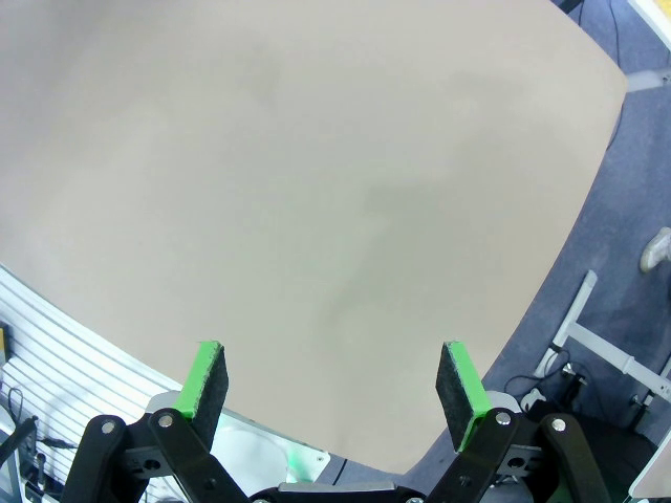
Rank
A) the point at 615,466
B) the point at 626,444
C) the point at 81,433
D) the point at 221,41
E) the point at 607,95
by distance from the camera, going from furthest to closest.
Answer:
1. the point at 626,444
2. the point at 615,466
3. the point at 81,433
4. the point at 607,95
5. the point at 221,41

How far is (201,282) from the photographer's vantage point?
0.354m

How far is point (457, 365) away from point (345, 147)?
26.7 centimetres

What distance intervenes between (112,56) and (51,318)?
1.283 feet

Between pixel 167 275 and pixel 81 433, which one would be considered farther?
pixel 81 433

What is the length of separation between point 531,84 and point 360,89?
190 mm

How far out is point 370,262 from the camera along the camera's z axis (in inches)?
14.28

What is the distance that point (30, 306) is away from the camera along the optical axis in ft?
1.491

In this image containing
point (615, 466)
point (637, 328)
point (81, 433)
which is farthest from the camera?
point (637, 328)

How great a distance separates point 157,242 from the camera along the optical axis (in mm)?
344

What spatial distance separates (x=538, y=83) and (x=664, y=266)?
5.144 ft

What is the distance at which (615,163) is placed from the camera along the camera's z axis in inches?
44.37

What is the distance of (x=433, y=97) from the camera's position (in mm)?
339

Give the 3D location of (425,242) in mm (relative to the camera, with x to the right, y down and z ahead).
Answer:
(87, -16, 364)

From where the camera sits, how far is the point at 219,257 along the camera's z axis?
1.151ft

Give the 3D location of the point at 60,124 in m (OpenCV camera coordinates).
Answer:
(-0.295, -0.145, 0.312)

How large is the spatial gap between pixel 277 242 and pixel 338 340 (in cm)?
11.4

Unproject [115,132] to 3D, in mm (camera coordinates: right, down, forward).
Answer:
(-220, -127, 321)

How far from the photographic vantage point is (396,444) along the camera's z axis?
15.92 inches

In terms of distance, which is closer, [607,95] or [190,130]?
[190,130]

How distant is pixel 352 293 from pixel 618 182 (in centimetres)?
135.1

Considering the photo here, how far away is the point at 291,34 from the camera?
1.042 ft
